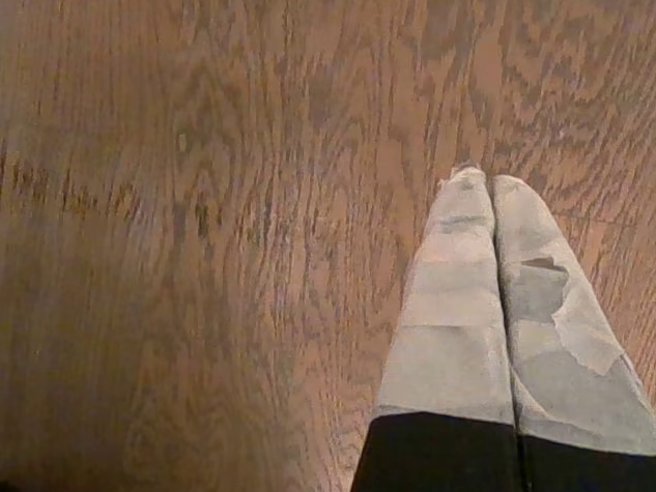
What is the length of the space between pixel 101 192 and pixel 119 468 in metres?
0.231

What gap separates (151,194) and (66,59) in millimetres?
122

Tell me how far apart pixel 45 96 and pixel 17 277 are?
0.480 feet

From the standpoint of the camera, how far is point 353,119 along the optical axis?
20.98 inches

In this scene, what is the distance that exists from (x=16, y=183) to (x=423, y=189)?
32.3cm

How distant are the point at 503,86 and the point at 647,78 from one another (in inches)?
4.59

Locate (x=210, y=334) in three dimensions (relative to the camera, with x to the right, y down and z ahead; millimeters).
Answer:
(-93, 71, 568)

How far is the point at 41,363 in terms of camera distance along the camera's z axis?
0.588 m

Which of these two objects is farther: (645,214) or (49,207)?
(49,207)

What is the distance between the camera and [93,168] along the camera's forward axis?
1.841 ft

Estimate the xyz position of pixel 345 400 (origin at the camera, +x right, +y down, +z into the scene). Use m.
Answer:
(0.016, 0.128, 0.564)

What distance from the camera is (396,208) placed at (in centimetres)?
53.8

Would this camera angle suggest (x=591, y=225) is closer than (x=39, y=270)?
Yes

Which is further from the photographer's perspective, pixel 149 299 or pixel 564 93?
pixel 149 299

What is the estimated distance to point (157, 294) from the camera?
569mm

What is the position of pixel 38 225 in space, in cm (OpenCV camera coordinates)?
(-22.7, -1.7, 57.2)

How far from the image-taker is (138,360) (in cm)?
57.8

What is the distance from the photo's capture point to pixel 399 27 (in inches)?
20.46

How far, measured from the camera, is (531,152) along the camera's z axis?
1.709 ft

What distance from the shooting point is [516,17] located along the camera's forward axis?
0.508 meters
